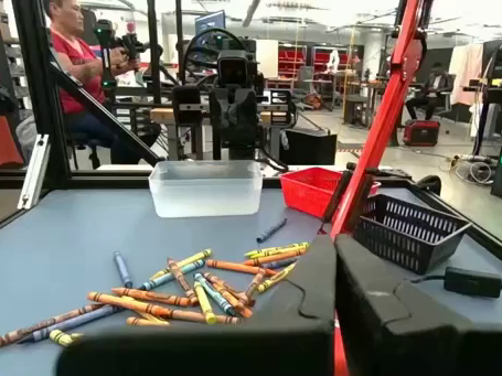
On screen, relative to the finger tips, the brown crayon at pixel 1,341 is lower.
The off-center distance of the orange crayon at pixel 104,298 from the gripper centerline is 8 inches to the left.
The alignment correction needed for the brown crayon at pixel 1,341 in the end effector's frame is 10 inches to the left and 7 inches down.
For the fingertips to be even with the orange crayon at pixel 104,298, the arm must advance 8 inches.
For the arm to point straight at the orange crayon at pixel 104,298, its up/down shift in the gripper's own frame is 6 inches down.
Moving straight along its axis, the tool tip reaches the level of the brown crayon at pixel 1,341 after 6 inches.
